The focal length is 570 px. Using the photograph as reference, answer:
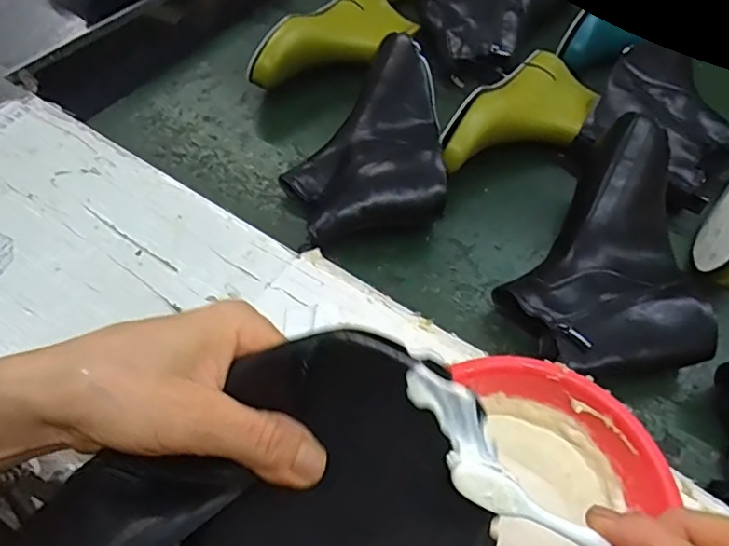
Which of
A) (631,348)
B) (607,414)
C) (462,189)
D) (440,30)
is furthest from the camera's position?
(440,30)

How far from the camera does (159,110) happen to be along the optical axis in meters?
0.708

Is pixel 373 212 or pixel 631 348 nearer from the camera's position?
pixel 631 348

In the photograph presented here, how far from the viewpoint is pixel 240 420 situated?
0.224 metres

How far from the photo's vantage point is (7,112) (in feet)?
2.067

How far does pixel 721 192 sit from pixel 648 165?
13.8 cm

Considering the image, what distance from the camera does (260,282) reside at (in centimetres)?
51.6

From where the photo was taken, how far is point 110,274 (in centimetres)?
52.1

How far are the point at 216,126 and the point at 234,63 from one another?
0.428 feet

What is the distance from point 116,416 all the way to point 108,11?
710mm

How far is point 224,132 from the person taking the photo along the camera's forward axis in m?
0.692

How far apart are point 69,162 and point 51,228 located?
0.270 feet

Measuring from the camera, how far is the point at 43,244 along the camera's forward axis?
540 mm

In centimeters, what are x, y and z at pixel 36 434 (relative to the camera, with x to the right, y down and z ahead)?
(-13.4, 6.6, 23.2)

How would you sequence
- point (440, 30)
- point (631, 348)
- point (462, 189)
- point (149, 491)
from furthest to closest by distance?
1. point (440, 30)
2. point (462, 189)
3. point (631, 348)
4. point (149, 491)

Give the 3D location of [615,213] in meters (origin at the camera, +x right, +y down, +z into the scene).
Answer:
(0.247, -0.058, 0.557)

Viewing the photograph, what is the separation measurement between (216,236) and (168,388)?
0.338 m

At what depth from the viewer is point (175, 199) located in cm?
56.8

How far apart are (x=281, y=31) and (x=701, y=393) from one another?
0.589 m

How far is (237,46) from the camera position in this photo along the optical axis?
0.788 metres

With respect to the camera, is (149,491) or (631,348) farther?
(631,348)

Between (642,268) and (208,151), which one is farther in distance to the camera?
(208,151)

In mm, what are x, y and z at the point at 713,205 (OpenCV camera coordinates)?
(379, -73, 616)
